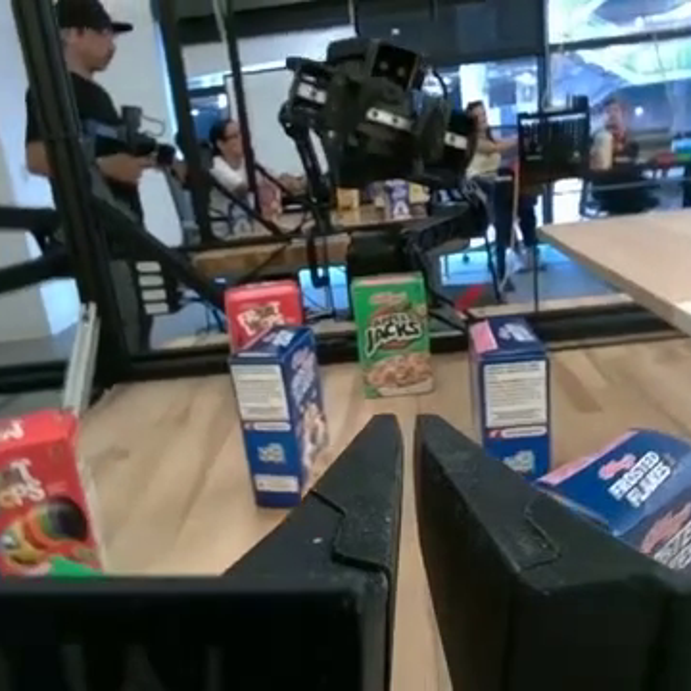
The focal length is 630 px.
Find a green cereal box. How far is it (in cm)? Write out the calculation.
Position in the image: (386, 296)
Endpoints: (357, 338), (427, 332)
Size in pixels = √((427 - 357)² + (338 - 332)²) = 70 px
True size ≈ 7.0 cm
Distance from the camera = focal length · true size / size in pixels = 630 · 7.0 / 70 = 63.0 cm
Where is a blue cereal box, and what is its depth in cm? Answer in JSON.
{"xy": [275, 367], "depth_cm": 43.7}
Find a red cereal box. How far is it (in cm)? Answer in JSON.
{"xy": [6, 486], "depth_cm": 35.2}
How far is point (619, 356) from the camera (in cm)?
59.4
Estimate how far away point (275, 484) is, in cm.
44.4
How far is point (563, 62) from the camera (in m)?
3.39
